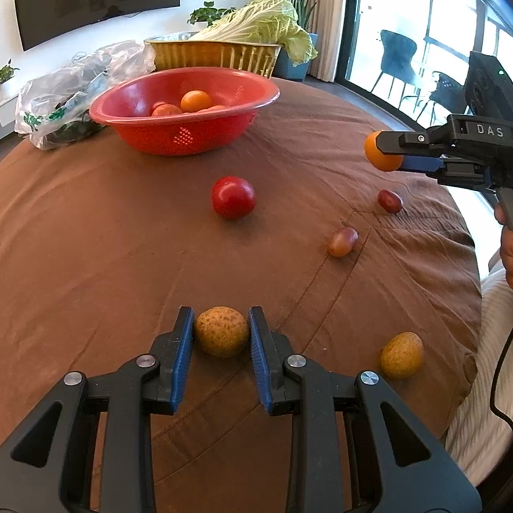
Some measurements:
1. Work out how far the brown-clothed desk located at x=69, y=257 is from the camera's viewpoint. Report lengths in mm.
roughly 155 mm
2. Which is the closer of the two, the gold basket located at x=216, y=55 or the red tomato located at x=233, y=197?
the red tomato
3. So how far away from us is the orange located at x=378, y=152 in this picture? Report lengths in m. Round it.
roughly 0.15 m
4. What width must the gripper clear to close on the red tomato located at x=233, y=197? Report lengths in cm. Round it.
roughly 3 cm
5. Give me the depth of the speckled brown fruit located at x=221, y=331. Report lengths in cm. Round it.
roughly 11 cm
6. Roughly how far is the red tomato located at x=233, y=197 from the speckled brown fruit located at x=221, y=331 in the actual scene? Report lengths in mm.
roughly 87 mm
